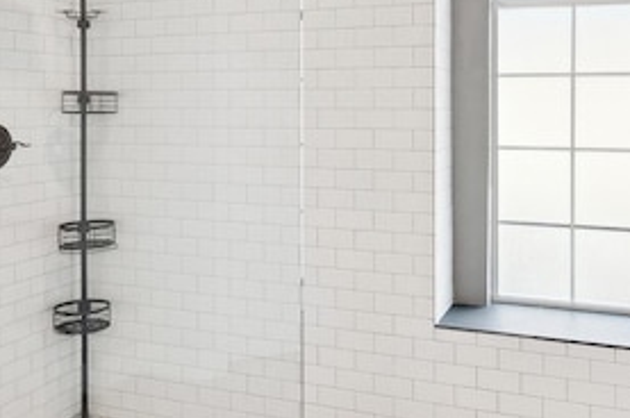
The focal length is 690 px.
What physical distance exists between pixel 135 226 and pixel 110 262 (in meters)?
0.14

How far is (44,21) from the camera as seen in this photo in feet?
6.46

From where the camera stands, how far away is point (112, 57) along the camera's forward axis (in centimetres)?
188

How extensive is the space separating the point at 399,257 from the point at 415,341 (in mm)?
300

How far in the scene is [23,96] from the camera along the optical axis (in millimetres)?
2035

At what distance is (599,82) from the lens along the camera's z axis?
245cm

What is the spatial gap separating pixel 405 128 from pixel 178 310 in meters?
1.00

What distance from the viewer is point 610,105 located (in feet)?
8.02

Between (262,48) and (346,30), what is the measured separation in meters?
0.77

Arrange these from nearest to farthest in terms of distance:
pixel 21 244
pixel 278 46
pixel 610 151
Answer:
1. pixel 278 46
2. pixel 21 244
3. pixel 610 151

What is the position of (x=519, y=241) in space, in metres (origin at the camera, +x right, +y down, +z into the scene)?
(0.80, 0.12, 2.65)

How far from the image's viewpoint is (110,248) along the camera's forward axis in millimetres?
1954

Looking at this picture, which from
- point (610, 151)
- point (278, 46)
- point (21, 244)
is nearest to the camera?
point (278, 46)

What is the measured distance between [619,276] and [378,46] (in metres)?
1.23

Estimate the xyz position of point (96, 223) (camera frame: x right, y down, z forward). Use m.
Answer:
(-0.57, 0.03, 1.95)

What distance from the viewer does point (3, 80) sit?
206cm

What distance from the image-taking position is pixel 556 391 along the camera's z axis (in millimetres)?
2290

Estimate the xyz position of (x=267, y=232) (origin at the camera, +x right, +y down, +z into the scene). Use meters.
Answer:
(-0.11, 0.05, 1.80)

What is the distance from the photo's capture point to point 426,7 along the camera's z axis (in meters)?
2.32

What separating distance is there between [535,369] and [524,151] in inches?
32.0

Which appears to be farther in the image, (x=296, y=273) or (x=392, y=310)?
(x=392, y=310)

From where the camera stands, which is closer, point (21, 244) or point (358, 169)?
point (21, 244)
